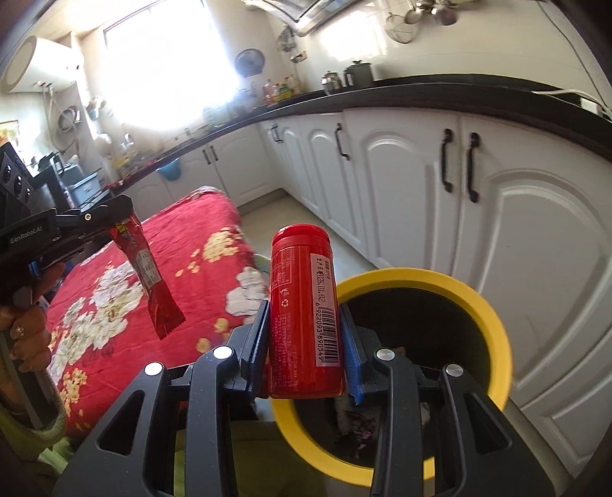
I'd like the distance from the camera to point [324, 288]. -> About 11.1 centimeters.
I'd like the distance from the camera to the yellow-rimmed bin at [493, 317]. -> About 19.6 centimeters.
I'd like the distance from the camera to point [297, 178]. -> About 137.1 centimeters.
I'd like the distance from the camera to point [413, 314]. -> About 31.3 centimeters.
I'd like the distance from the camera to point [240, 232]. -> About 43.6 centimeters.
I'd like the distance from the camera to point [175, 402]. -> About 6.2 centimeters.
